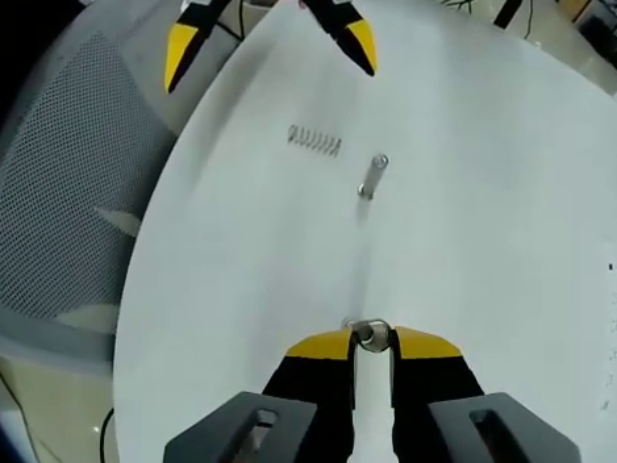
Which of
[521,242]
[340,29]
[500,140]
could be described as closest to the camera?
[340,29]

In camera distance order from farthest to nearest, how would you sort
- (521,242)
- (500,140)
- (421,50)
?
1. (421,50)
2. (500,140)
3. (521,242)

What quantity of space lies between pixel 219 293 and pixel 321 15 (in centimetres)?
24.5

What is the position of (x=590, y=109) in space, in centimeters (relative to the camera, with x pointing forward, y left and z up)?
(30.6, -56.6, 24.7)

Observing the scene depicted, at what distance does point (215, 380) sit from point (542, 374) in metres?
0.322

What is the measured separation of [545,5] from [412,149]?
15.856ft

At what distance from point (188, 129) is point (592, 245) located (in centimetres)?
52.8

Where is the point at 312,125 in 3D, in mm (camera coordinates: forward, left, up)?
(271, -1, 107)

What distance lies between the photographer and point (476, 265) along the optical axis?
0.227m

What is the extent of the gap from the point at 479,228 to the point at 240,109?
280 millimetres

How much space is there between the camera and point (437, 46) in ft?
1.050

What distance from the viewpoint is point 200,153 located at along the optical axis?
0.262m

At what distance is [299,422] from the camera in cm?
5.3

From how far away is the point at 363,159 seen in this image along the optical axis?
25.9 centimetres

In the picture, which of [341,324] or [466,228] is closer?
[341,324]

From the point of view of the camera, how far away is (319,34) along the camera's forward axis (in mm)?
319

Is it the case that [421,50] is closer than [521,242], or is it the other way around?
[521,242]

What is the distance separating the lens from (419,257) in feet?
0.757

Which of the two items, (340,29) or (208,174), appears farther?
(208,174)

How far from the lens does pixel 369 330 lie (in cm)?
12.1

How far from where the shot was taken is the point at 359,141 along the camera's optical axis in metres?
0.265

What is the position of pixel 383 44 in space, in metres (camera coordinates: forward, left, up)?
(0.316, -0.094, 0.262)

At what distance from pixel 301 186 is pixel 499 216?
20.5 cm
